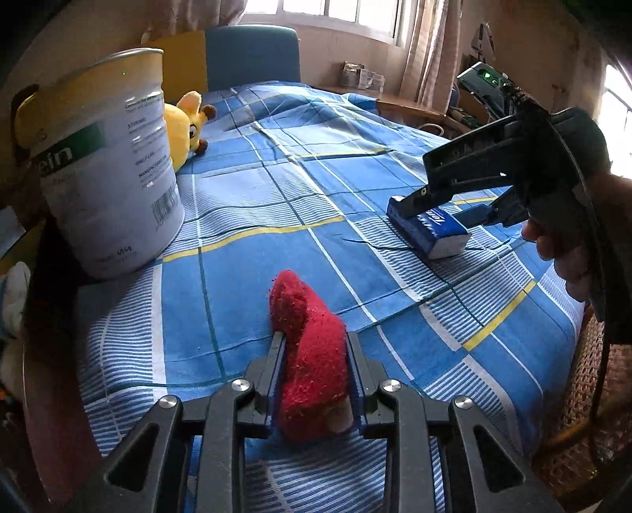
From the camera's point of view, is the spot at [397, 103] more than 200 centimeters away? Return a boolean. Answer: False
camera to the red sock at [310, 355] distance pls
Round it. Answer in a sentence. Answer: I'd estimate 10 centimeters.
camera to the spot at [142, 131] distance pls
Round it. Tell me briefly. Answer: About 11 centimeters.
what depth is the spot at [198, 244] at
Round it. Tell me briefly. Answer: Approximately 19 centimeters.
Which is further off, the spot at [157, 398] or the spot at [216, 356]? Answer in a sentence. Answer: The spot at [216, 356] sits farther back.
What's the z-distance of the spot at [149, 377] from the camera? Round it. Tell me briefly. Answer: 10 centimeters.
